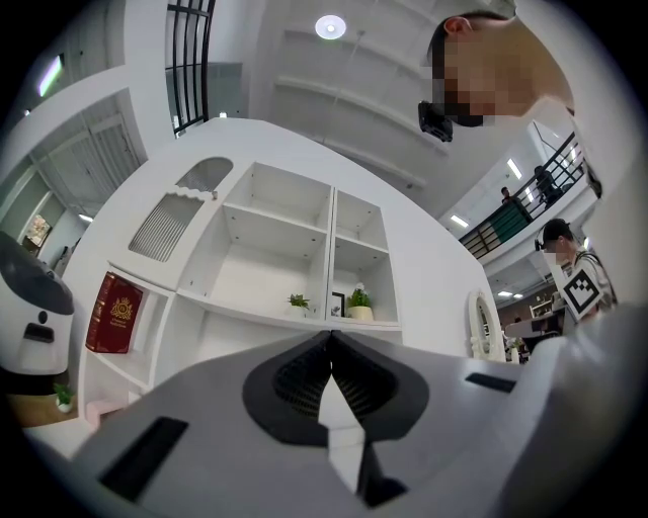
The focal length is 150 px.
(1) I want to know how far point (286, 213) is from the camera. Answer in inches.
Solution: Point (286, 213) sits about 32.8 inches away.
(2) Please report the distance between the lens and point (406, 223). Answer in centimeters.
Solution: The depth is 133.6 centimeters.
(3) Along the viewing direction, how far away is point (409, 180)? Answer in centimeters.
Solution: About 401.5 centimeters from the camera.
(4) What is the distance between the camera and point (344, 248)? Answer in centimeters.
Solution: 61.8 centimeters from the camera.
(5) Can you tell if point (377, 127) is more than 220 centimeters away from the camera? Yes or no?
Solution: Yes
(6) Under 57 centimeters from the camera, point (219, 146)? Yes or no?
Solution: No
